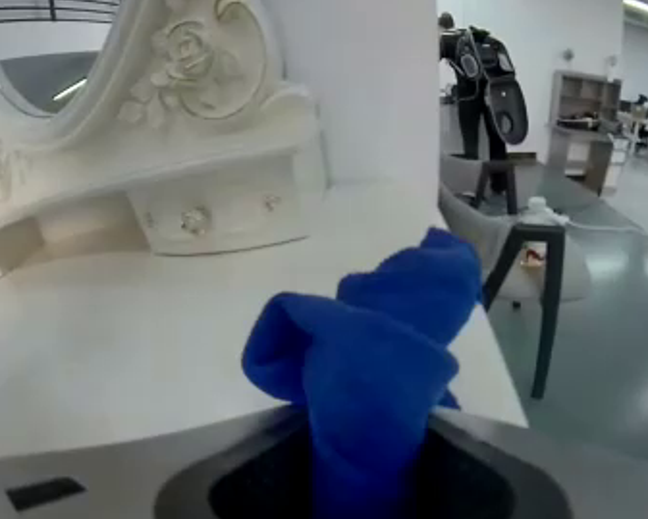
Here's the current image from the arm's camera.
How far is the blue cloth located at (369, 400) from where the picture was taken?
Around 2.8 inches.
How far is the point at (517, 56) from where the picture was taken?
Around 83.1 inches.
How far is the point at (596, 149) from where the picture was taken?
Around 84.4 inches.
How far is the point at (216, 10) from where the picture was taken?
Around 9.7 inches.
How far is the point at (182, 228) from where the picture was taken?
Around 9.3 inches.
How far is the point at (232, 224) from where the picture was taken?
Around 9.7 inches.
I'd like the distance from the camera to the point at (288, 209).
Around 9.6 inches.
